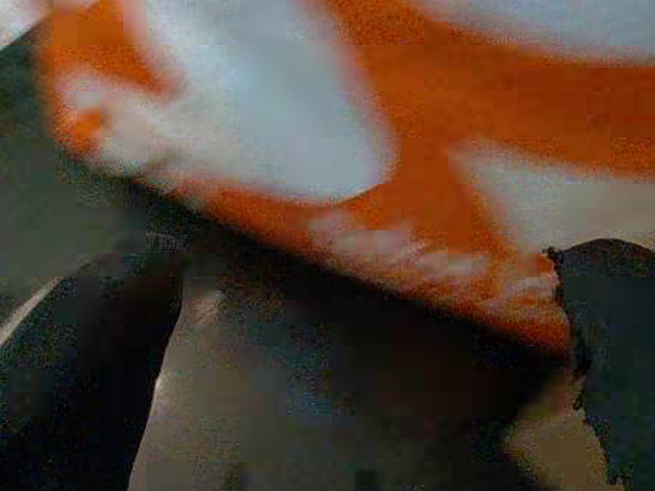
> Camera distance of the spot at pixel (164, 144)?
212 millimetres.
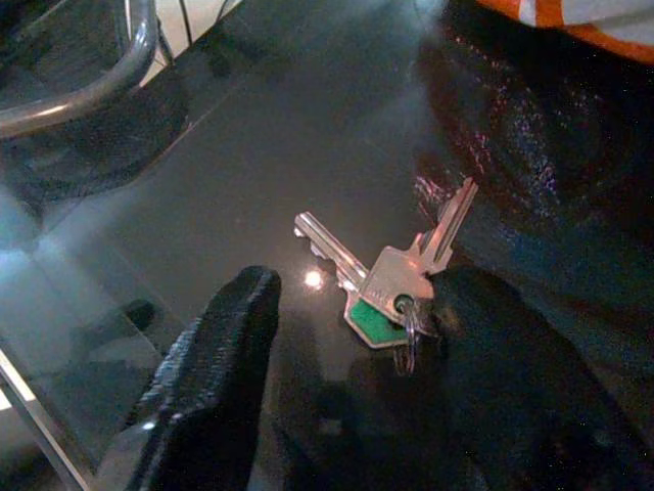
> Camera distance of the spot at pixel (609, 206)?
126 millimetres.
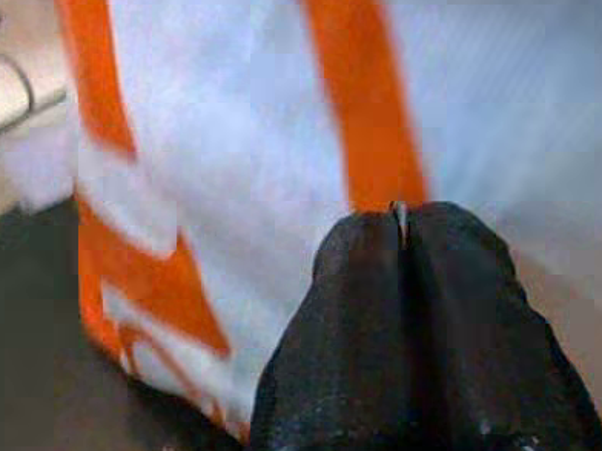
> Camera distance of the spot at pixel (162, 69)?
138 millimetres.
